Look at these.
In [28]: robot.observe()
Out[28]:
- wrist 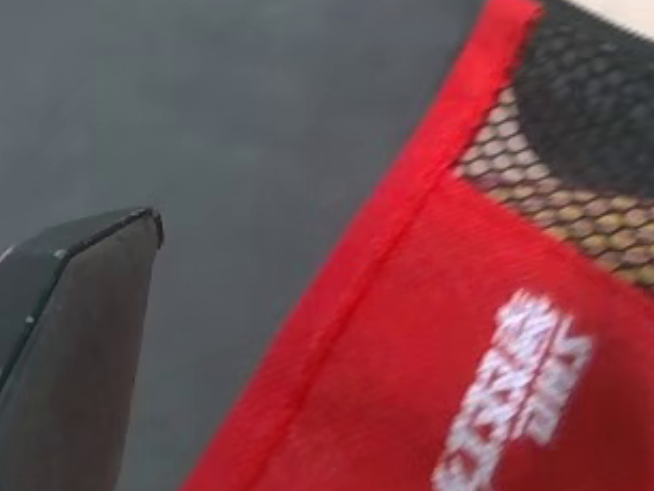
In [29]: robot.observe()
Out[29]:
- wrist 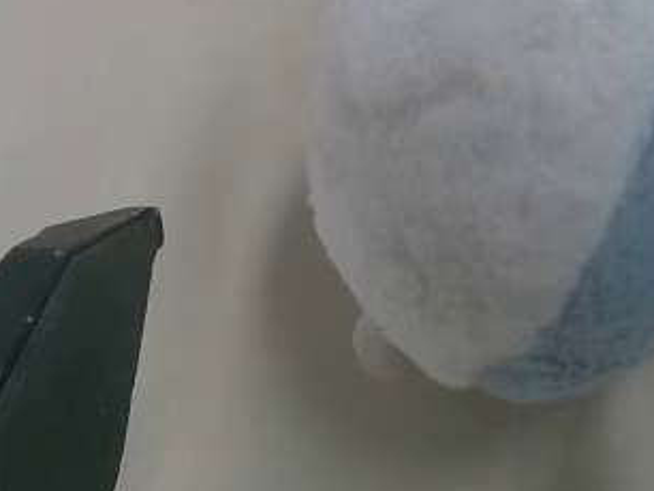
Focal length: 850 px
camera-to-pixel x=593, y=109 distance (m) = 0.08
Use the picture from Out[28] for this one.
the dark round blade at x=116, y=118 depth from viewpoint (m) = 0.17
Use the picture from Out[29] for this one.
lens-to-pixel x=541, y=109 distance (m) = 0.09
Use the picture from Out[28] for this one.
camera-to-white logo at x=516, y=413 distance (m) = 0.13
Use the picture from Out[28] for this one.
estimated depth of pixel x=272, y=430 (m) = 0.13
